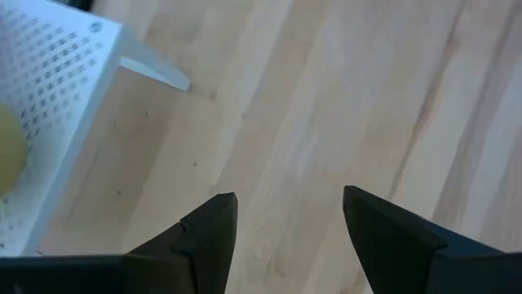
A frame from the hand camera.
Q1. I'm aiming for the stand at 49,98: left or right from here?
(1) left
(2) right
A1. (1) left

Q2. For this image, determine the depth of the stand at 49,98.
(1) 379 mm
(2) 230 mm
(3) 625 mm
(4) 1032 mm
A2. (2) 230 mm

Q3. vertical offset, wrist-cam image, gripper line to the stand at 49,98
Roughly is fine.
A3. 20 mm up

